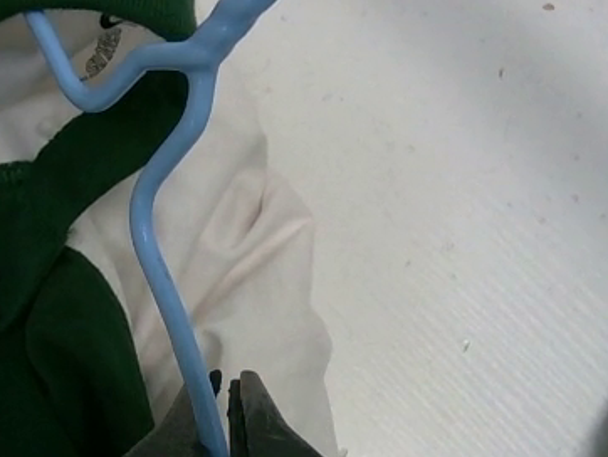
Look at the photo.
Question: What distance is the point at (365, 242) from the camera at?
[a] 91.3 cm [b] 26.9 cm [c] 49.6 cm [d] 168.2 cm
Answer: b

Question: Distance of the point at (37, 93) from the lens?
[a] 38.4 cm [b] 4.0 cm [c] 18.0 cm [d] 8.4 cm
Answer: c

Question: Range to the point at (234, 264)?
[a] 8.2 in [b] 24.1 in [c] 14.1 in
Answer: a

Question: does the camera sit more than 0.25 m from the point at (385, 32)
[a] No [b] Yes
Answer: b

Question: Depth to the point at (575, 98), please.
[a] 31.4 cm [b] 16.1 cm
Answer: a

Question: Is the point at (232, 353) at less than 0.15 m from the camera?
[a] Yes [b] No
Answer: b

